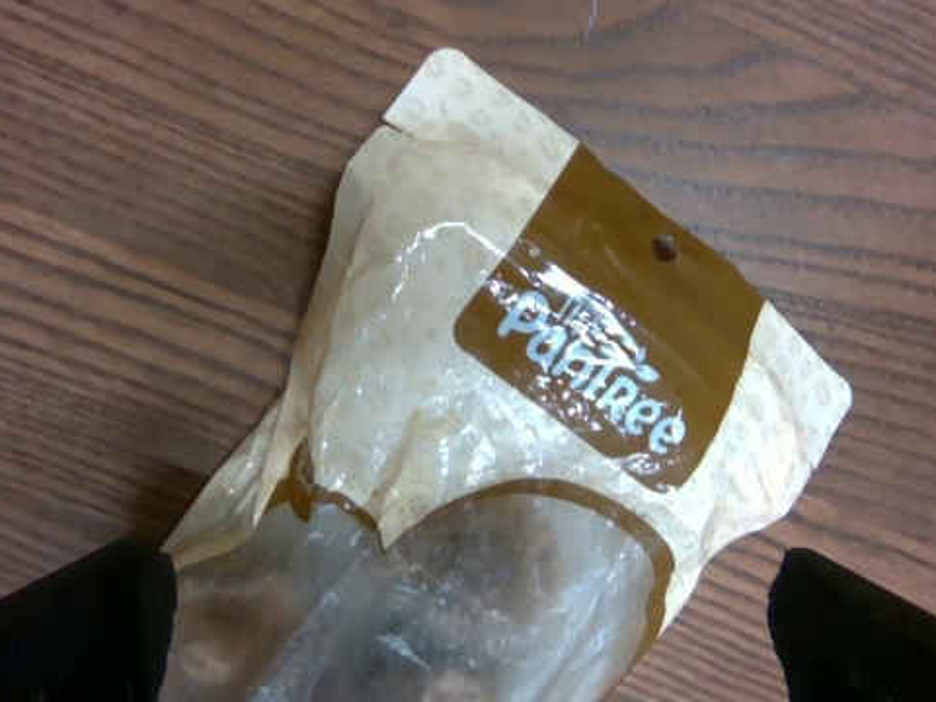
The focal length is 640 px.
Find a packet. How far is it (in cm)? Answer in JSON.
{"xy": [556, 412], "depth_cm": 15.2}
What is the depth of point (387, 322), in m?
0.145
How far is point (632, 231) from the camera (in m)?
0.161
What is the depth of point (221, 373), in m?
0.172
